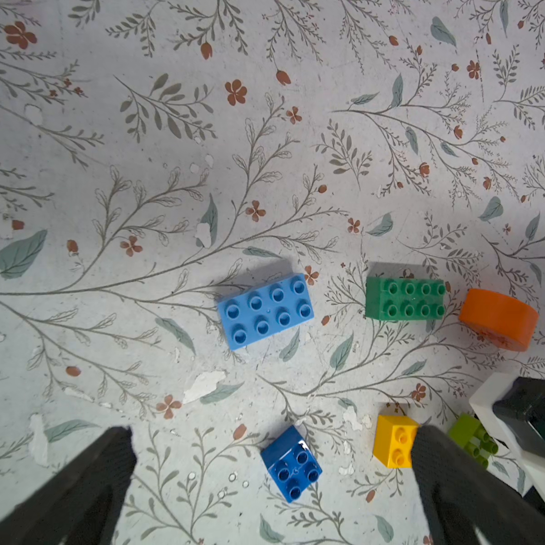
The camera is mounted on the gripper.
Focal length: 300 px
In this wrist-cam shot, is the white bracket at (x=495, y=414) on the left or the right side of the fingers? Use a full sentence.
Relative to the end effector, the white bracket at (x=495, y=414) falls on the right.
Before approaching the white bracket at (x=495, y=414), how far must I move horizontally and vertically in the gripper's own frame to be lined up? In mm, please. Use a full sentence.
To line the gripper up with the white bracket at (x=495, y=414) in its own frame, it should move 133 millimeters to the right and 72 millimeters down.
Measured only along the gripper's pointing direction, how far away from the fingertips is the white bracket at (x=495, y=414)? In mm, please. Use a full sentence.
Along the tool axis, the white bracket at (x=495, y=414) sits beyond the tool tip by 67 millimeters.
